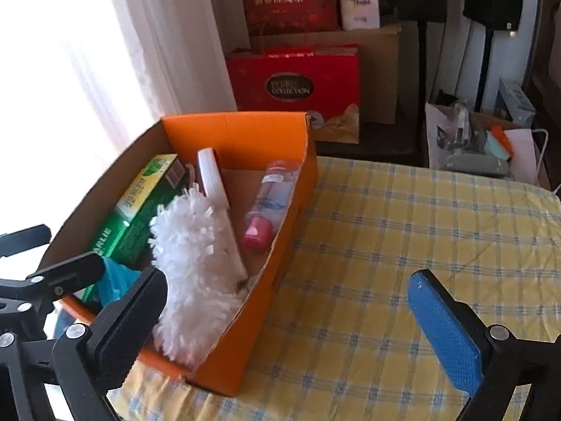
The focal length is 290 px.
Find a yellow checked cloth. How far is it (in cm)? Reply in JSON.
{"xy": [346, 397], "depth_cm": 19.4}
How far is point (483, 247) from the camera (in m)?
0.271
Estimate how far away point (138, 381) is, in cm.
21.5
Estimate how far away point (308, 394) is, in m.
0.201
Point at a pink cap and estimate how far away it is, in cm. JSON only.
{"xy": [259, 234], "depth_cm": 29.8}
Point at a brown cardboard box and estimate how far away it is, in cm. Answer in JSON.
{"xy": [377, 44], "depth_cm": 61.6}
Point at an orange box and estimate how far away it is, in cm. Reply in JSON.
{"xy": [246, 141], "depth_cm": 38.7}
